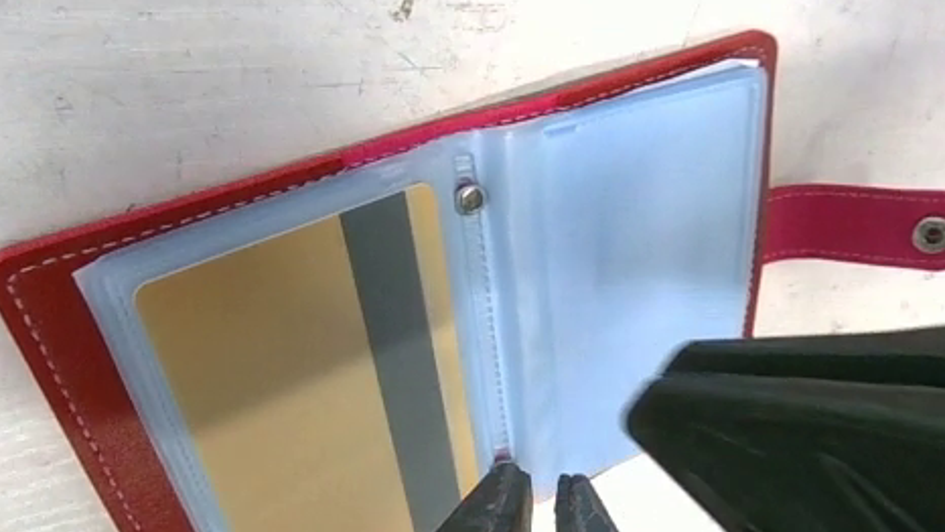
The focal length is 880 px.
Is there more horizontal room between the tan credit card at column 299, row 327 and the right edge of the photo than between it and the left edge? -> yes
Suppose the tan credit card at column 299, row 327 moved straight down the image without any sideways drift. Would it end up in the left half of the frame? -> yes
